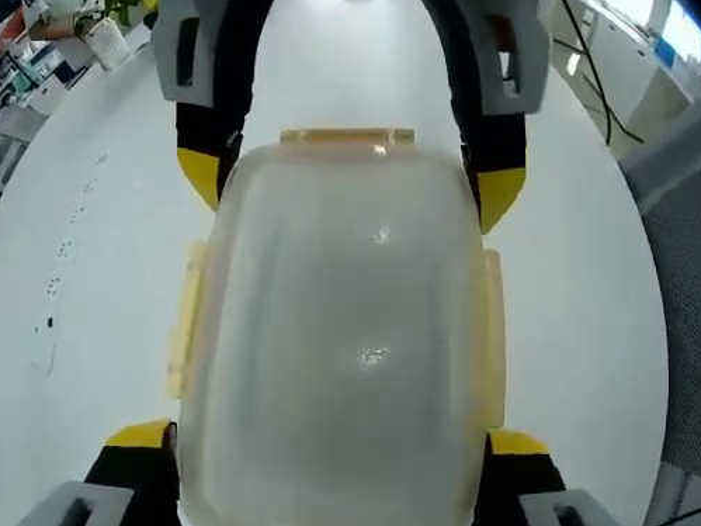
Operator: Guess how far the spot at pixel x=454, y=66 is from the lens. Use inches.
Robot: 2.9 in.
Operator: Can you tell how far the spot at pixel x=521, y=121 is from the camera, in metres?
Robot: 0.077 m.
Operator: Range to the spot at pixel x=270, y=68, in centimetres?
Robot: 28.6 cm.
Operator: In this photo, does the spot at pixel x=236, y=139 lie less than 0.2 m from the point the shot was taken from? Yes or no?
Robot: Yes.
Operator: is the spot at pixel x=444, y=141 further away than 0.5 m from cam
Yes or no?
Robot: No.
